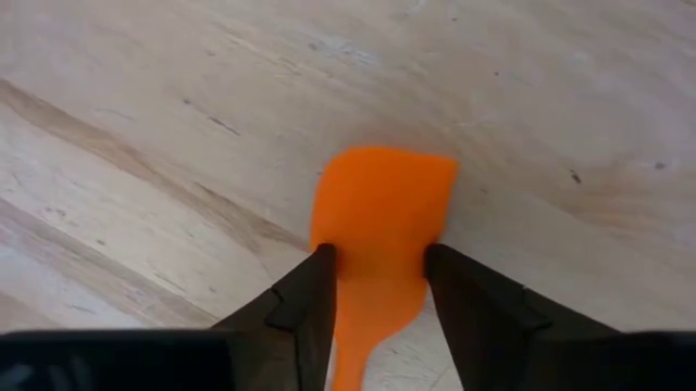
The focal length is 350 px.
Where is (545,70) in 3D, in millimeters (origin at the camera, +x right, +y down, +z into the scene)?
(53, -35, 95)

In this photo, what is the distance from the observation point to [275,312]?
0.064 m

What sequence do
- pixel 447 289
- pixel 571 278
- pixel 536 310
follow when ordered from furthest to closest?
pixel 571 278 → pixel 447 289 → pixel 536 310

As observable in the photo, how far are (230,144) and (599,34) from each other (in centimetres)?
10.8

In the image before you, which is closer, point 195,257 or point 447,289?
point 447,289

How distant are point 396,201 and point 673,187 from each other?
0.267ft

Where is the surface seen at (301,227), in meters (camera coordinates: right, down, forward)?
(-0.016, 0.010, 0.114)

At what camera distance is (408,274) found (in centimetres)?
11.1

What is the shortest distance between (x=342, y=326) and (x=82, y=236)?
0.094 m

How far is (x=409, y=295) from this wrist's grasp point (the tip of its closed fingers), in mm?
16

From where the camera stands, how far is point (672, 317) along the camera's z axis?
113 mm

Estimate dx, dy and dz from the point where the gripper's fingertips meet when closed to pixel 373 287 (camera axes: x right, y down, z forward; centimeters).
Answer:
(-0.3, 1.0, 0.3)

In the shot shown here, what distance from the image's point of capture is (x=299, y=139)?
106 mm

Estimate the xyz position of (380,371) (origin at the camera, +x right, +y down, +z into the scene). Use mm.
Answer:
(11, 63, 127)

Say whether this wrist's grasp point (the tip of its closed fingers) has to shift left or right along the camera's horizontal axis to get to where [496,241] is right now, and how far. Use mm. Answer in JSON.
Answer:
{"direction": "right", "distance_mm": 35}

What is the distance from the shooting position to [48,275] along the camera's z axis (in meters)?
0.124

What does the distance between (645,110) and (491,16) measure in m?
0.051

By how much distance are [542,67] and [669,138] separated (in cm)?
4.2

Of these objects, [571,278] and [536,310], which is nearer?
[536,310]

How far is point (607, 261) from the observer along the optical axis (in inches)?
4.31

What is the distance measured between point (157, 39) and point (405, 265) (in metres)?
0.099

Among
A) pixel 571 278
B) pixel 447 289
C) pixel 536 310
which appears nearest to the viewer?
pixel 536 310

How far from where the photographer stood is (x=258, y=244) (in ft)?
0.385

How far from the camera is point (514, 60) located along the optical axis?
95 mm

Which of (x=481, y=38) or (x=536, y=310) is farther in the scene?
(x=481, y=38)

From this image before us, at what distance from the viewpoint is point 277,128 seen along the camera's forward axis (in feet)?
0.347

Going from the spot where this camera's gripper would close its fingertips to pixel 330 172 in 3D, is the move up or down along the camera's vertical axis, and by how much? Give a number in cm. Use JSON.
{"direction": "up", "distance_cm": 2.6}
